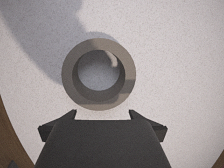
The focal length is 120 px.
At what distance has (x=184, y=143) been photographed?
0.309 metres

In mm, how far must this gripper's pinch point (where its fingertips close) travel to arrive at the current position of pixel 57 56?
131

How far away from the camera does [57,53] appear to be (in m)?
0.197

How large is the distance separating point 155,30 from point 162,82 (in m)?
0.103

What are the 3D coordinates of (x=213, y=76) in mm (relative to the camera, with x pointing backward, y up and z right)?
(-249, 19, 274)

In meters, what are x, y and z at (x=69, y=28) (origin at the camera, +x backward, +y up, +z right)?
(-0.187, 0.096, -0.073)

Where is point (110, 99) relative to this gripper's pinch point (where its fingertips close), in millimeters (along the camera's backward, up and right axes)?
(-39, 9, 9)

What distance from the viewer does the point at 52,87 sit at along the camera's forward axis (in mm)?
214

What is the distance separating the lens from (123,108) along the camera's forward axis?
0.243m

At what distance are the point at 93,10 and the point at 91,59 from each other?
89mm

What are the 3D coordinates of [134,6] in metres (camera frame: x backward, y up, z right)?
(-0.186, 0.139, 0.042)

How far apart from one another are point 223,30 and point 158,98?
279mm

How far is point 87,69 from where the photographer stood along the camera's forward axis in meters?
0.212

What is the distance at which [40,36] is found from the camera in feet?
0.601

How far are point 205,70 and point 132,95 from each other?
0.653ft

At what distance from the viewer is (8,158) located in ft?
4.482

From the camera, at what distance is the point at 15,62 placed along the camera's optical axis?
0.622 feet

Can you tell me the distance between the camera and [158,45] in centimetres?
21.2

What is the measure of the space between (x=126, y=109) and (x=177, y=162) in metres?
0.338

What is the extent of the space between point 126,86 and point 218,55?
0.280 meters
